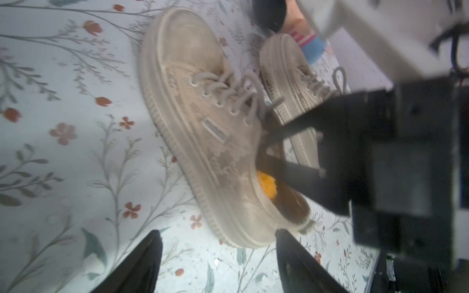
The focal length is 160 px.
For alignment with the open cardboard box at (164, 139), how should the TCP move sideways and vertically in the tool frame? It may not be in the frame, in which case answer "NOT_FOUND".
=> NOT_FOUND
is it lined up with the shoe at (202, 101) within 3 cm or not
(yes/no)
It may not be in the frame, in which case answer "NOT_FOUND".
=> no
